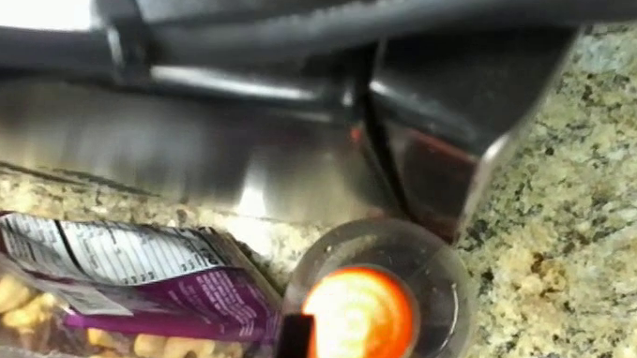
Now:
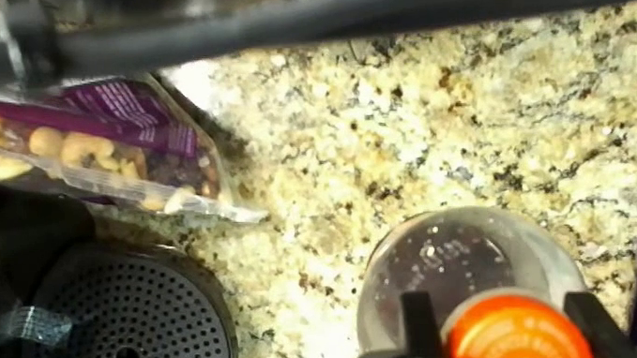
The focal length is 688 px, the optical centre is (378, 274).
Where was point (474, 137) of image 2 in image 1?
[566, 323]
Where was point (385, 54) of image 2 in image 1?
[476, 238]
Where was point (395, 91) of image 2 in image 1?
[486, 274]
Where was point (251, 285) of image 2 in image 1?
out of view
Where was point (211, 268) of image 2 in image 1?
out of view
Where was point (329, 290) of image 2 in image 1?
out of view
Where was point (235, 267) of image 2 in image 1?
out of view
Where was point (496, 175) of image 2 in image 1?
out of view
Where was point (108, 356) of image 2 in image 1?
out of view
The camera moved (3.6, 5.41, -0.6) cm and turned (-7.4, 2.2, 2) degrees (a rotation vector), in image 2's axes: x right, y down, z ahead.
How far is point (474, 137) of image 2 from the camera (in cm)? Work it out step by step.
Match in image 1: (566, 323)
Lens distortion: small
Corrected for the turn = (566, 323) rotated by (7.4, -2.2, -2) degrees = (538, 228)
Disparity in y = 228 − 137 = 91 px
Pixels from centre = 228 − 274 = -46 px
Depth = (focal length × move down − pixels from centre × move ahead) / disparity = (688 × 5.41 − (-46) × (-0.6)) / 91 = (3722.08 − 27.6) / 91 = 3694.48 / 91 = 40.6 cm
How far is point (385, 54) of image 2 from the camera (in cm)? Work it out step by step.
Match in image 1: (476, 238)
Lens distortion: small
Corrected for the turn = (476, 238) rotated by (7.4, -2.2, -2) degrees = (448, 145)
Disparity in y = 145 − 54 = 91 px
Pixels from centre = 145 − 274 = -129 px
Depth = (focal length × move down − pixels from centre × move ahead) / disparity = (688 × 5.41 − (-129) × (-0.6)) / 91 = (3722.08 − 77.4) / 91 = 3644.68 / 91 = 40.1 cm
